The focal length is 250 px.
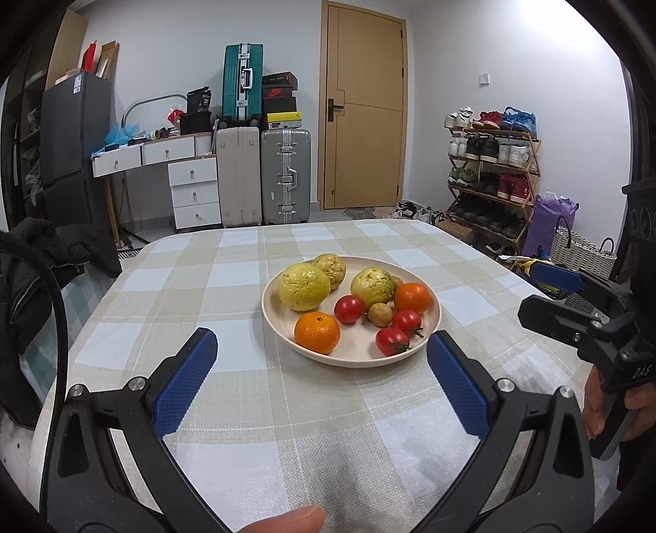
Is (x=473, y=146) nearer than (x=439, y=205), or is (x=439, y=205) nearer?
(x=473, y=146)

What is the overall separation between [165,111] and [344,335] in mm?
3147

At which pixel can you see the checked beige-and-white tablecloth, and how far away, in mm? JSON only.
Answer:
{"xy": [230, 311], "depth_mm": 360}

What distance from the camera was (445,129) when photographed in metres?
2.616

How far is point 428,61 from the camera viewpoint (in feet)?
8.304

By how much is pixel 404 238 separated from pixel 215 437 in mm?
643

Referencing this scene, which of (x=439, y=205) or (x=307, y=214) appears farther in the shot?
(x=439, y=205)

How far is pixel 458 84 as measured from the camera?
2.183 metres

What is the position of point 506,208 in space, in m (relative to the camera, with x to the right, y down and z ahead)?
(1.641, -0.439, 1.766)

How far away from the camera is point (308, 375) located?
26.0 centimetres

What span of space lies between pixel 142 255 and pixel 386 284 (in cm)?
58.1

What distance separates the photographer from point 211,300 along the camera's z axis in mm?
382

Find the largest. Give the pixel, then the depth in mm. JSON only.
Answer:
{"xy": [303, 285], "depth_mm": 333}

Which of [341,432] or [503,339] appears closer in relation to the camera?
[341,432]

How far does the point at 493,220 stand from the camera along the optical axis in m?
1.819

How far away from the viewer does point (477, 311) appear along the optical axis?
0.364 meters

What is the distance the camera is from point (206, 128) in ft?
6.439

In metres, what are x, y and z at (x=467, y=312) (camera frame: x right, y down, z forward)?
(0.244, 0.092, 0.363)

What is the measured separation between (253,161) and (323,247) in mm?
1791
